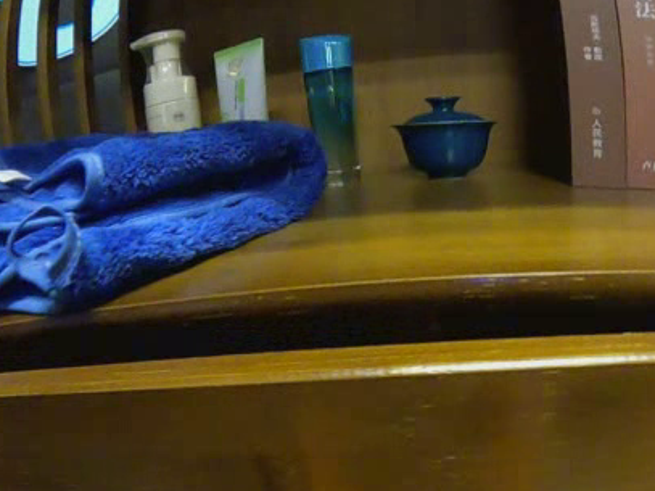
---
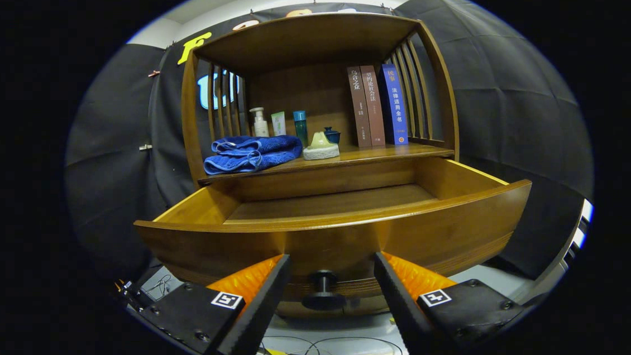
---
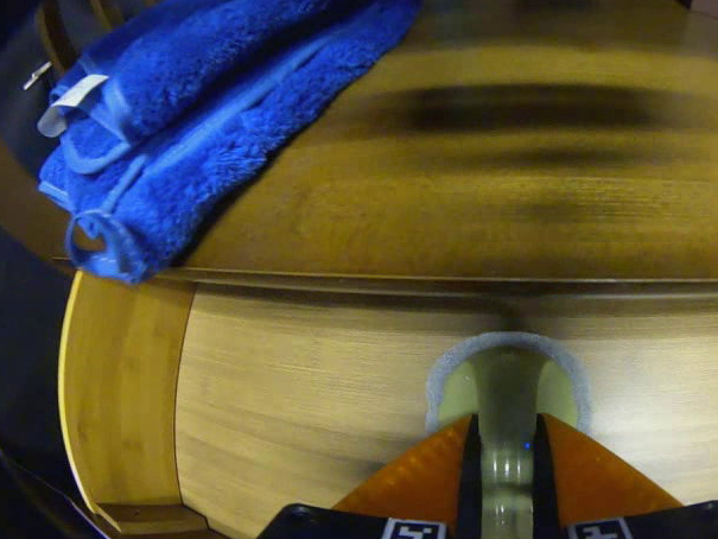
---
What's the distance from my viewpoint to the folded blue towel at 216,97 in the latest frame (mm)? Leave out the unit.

118

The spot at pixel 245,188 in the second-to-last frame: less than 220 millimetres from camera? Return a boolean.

False

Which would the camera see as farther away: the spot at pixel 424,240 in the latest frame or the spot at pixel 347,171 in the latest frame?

spot at pixel 347,171 in the latest frame

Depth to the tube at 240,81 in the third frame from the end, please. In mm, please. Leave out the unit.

413

